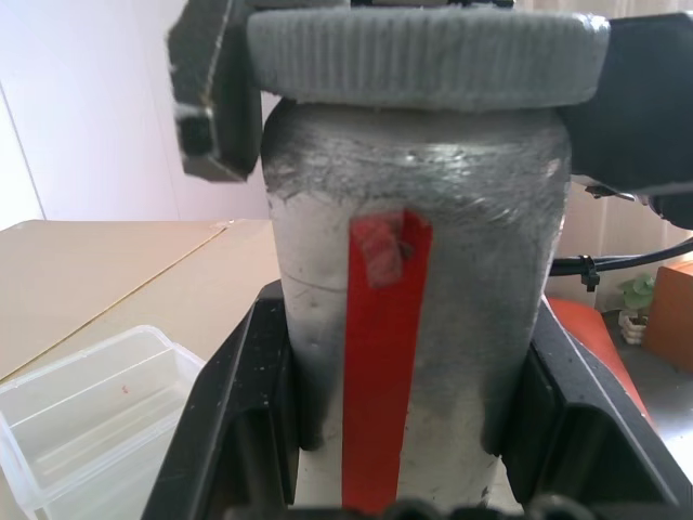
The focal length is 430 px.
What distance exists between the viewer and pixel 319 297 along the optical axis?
0.195ft

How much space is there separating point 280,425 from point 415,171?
4.0cm

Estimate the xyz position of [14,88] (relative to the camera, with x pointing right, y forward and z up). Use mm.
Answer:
(-604, 765, 308)

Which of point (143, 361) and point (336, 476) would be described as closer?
point (336, 476)

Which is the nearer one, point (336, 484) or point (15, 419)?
point (336, 484)

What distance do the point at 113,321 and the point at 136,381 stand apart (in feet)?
0.478

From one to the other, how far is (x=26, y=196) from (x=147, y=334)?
28.21 inches

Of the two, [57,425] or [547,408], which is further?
[57,425]

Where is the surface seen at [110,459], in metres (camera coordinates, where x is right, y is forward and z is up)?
(-0.100, 0.178, -0.085)

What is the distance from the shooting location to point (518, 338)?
0.062 metres

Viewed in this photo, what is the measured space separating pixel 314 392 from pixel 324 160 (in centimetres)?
3.6

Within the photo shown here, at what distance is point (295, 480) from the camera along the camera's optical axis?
0.230ft

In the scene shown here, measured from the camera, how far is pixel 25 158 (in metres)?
0.785

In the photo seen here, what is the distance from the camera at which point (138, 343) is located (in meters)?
0.270

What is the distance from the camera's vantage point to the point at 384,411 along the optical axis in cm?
6.3

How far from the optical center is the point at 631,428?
56mm

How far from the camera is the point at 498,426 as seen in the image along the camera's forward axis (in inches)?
2.76
